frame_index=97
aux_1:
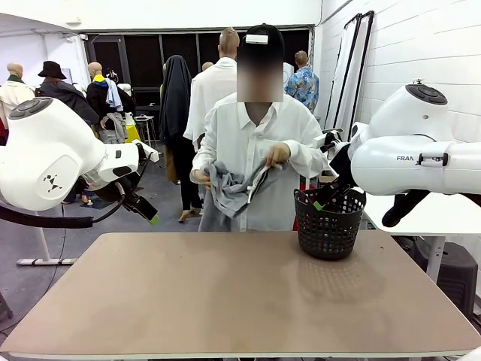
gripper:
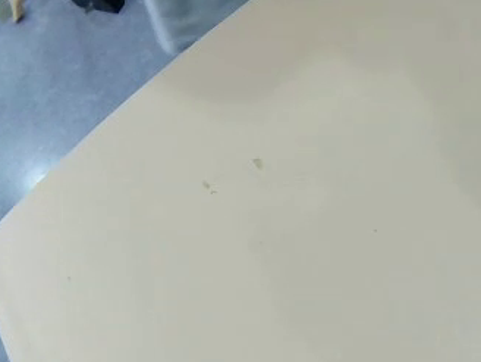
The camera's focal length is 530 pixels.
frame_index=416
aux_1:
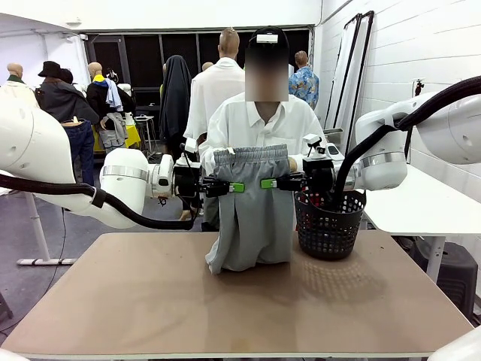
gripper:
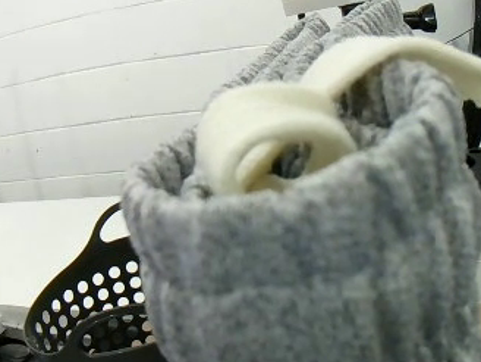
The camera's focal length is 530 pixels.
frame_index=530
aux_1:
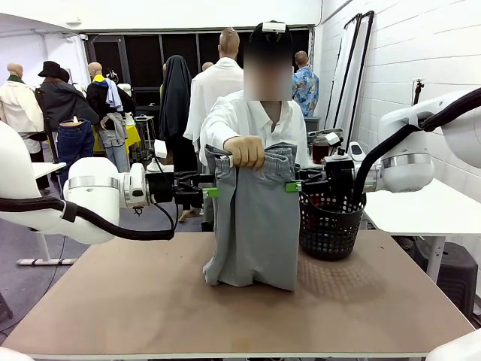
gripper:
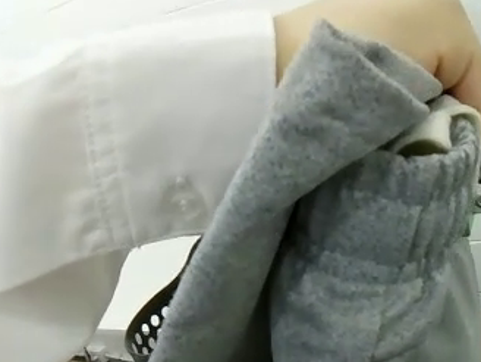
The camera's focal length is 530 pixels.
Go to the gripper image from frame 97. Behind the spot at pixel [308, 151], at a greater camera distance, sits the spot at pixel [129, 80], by 53.3 inches.
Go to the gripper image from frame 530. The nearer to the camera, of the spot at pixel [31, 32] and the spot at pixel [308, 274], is the spot at pixel [308, 274].
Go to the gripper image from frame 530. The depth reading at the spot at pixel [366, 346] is 4.7 inches.
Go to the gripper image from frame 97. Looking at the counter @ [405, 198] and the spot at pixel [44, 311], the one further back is the spot at pixel [44, 311].
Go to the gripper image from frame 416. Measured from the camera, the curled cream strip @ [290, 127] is 2.6 inches away.
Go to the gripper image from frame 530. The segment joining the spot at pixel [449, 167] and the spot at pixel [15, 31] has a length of 90.7 inches.
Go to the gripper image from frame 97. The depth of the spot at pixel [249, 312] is 18.7 inches.
